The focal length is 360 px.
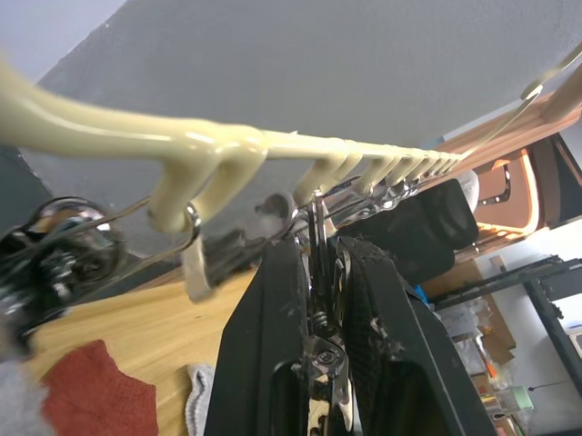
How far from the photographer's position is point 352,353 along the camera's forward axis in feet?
0.25

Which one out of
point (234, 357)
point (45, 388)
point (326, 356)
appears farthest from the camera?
point (45, 388)

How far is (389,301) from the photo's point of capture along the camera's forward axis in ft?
0.23

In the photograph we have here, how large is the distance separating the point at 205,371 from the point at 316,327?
29.1 centimetres

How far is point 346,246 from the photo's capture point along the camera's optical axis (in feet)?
0.28

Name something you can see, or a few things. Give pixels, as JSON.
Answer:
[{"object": "hanger clip", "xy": [317, 239]}]

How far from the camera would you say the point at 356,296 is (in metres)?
0.07

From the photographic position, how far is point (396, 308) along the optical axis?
6.7cm

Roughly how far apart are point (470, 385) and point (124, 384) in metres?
0.28

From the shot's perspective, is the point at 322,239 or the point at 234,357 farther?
the point at 322,239

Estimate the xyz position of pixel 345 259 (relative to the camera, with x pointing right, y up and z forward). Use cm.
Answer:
(1.4, -1.0, 8.5)

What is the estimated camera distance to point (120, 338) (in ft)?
0.93

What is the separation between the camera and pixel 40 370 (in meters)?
0.23

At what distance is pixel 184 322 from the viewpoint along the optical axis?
0.36 m

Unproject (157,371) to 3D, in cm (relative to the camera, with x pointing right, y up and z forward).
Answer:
(-10.9, -13.3, 30.2)

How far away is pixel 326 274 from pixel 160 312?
0.933 ft

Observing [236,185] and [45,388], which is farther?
[45,388]

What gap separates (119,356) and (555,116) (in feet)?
1.59
